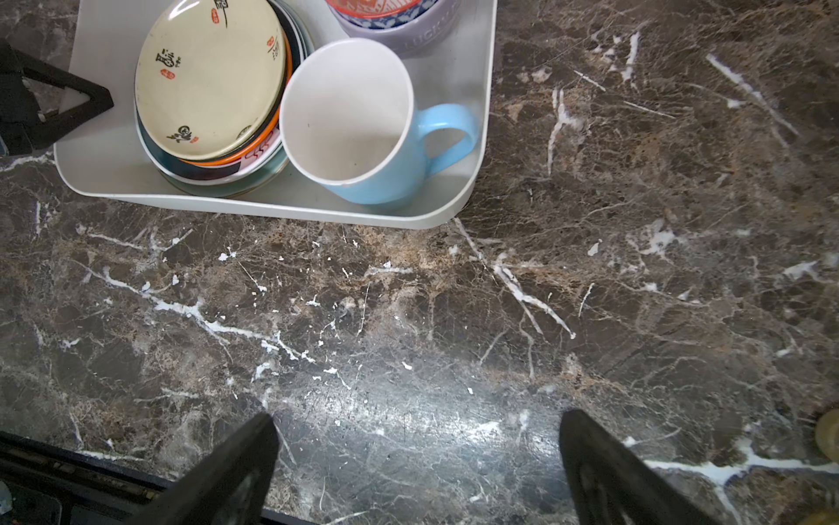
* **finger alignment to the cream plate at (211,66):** left 18.2 cm; up 11.3 cm
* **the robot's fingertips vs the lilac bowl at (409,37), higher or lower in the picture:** lower
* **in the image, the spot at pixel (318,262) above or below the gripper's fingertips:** above
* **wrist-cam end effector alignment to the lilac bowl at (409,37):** left 0.5 cm; up 12.9 cm
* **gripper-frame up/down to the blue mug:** up 9.2 cm
